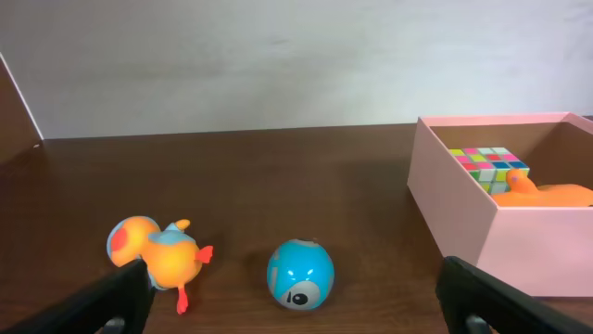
Q1. Okay, the orange toy located at (168, 250) versus the cube located at (486, 161): which one's closer to the camera?
A1. orange toy

Q2. Is the breadth of the ball smaller than 40 mm?
A2. no

Q3. depth of the ball
In mm, please. Number only.
A3. 244

